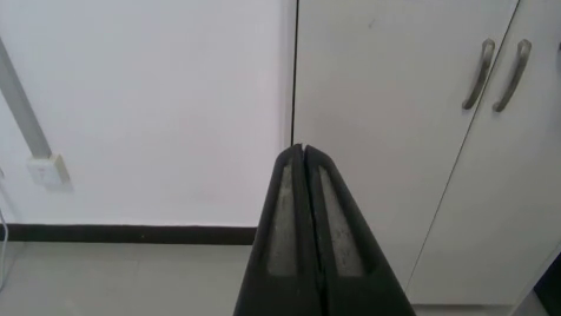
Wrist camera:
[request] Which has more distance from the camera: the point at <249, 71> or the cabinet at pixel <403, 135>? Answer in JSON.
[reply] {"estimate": "point at <249, 71>"}
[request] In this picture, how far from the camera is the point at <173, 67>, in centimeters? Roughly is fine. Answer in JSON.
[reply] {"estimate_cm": 72}
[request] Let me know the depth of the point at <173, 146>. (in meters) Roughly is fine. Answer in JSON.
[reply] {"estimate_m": 0.82}
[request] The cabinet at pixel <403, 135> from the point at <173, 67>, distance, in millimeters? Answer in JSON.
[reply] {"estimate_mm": 436}
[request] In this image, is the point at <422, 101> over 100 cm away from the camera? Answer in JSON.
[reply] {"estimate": false}
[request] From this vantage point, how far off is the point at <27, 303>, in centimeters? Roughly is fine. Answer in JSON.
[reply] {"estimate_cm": 87}
